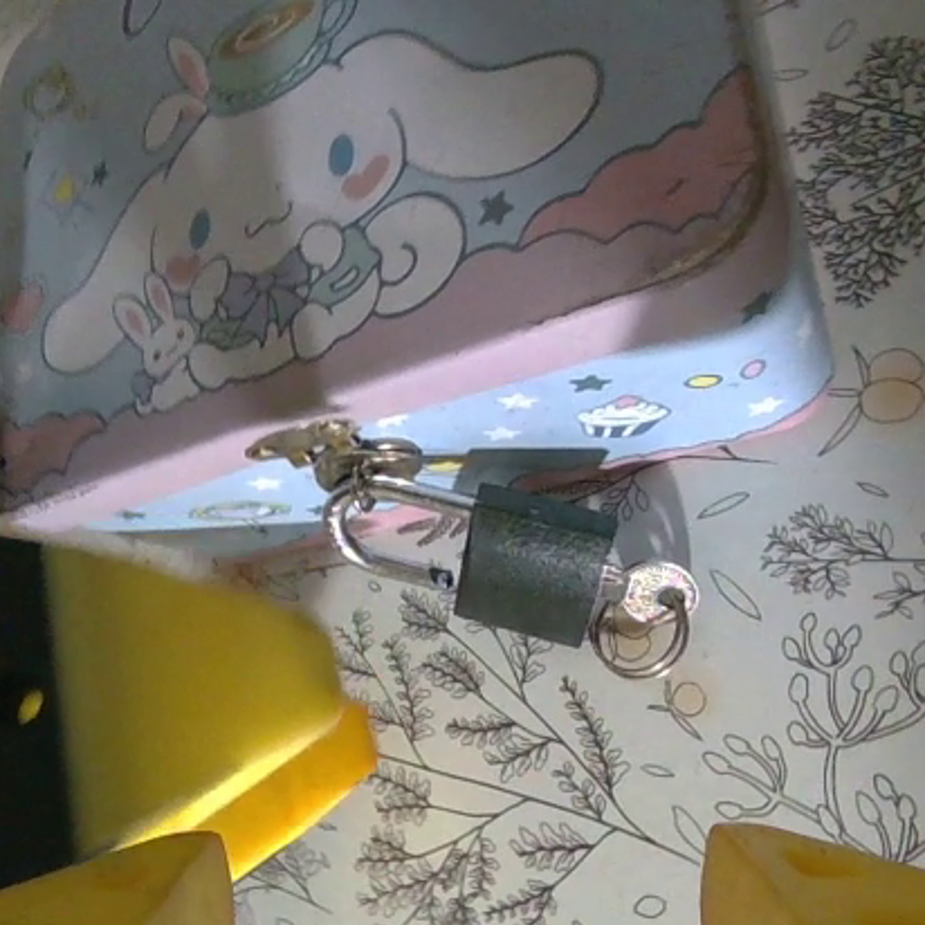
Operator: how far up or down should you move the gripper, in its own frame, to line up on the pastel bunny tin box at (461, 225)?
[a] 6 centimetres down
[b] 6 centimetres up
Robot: b
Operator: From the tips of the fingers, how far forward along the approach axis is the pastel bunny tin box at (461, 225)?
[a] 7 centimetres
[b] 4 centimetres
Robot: a
